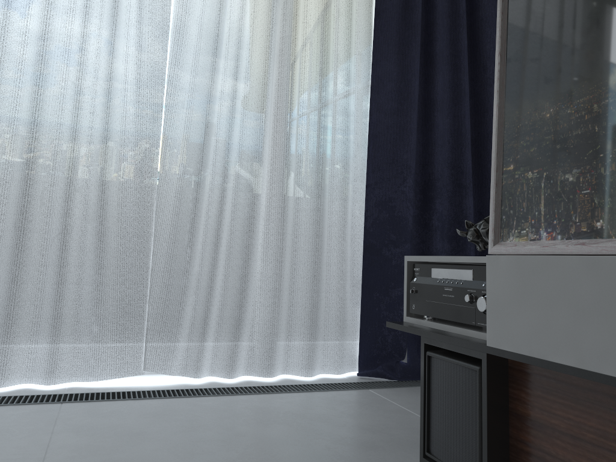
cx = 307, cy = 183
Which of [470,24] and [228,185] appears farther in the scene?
[470,24]

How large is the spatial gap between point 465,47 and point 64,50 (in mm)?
1806

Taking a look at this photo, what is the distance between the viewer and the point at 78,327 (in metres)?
1.93

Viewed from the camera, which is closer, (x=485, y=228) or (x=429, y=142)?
(x=485, y=228)

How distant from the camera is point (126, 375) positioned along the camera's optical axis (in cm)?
195

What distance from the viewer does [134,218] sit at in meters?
2.03

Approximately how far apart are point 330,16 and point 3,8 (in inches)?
51.1

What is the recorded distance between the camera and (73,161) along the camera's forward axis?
77.2 inches

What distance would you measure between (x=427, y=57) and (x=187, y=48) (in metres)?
1.16

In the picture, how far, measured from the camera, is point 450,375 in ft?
3.98

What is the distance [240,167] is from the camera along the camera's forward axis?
2231mm

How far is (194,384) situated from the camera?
200cm

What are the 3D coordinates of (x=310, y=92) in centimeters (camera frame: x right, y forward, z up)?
(1, 236, 41)

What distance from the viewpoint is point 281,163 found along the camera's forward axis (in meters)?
2.26

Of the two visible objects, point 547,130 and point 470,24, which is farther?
point 470,24

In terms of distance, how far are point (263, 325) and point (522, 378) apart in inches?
49.1

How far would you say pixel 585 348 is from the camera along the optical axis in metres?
0.88

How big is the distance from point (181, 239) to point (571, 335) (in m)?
1.50

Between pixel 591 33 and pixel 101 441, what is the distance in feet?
4.75

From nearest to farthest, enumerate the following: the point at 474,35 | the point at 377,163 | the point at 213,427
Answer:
1. the point at 213,427
2. the point at 377,163
3. the point at 474,35

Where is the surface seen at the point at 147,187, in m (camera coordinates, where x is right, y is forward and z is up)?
(-0.62, 2.05, -0.02)

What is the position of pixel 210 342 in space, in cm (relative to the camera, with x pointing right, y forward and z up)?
(-38, 208, -62)

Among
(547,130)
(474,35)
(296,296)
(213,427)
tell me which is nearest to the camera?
(547,130)
